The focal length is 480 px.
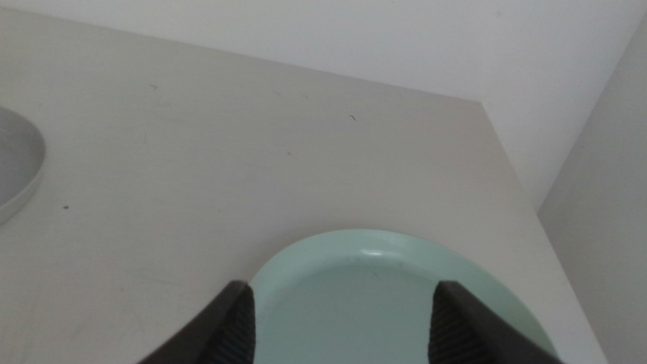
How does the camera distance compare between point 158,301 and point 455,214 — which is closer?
point 158,301

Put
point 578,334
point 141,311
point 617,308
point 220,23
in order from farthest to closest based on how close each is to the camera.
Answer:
point 220,23 → point 617,308 → point 578,334 → point 141,311

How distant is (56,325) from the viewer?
10.24 inches

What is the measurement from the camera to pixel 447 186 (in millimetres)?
447

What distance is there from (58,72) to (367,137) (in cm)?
32.0

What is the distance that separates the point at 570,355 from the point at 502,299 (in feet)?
0.178

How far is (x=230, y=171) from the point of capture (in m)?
0.403

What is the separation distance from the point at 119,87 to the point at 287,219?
9.65 inches

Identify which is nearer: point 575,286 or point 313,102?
point 313,102

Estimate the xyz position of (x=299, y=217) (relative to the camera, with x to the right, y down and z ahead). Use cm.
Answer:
(-1.9, 2.8, 37.1)

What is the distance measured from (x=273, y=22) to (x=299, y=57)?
0.175 feet

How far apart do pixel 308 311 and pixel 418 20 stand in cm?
41.5

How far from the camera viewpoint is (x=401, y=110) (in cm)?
57.0

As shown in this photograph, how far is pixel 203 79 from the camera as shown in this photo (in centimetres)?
53.3

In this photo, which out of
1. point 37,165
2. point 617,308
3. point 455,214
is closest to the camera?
point 37,165

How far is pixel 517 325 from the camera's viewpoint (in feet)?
0.978

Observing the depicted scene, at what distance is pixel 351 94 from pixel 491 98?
194mm

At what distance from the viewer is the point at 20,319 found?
10.21 inches

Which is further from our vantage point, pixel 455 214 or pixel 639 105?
pixel 639 105

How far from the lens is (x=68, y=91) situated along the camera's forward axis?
45.9cm

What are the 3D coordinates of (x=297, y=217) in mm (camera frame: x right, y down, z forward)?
(-20, 28, 371)

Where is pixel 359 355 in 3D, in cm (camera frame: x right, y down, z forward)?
(2.1, 9.9, 27.5)

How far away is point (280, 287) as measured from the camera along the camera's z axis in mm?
300
